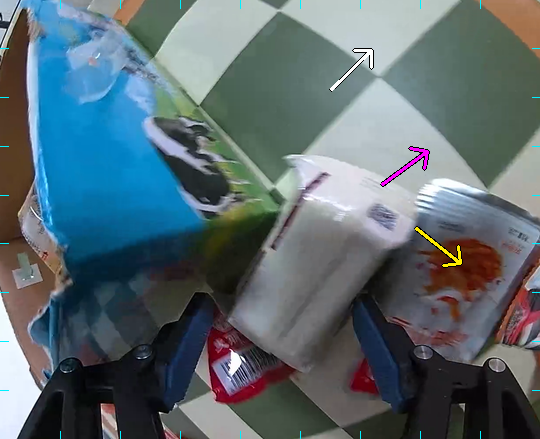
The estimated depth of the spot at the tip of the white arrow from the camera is 10.9cm.
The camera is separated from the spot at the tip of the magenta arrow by 10.5cm.
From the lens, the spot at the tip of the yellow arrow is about 9.6cm away.
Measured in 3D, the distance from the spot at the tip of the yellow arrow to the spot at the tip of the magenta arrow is 5.3cm.
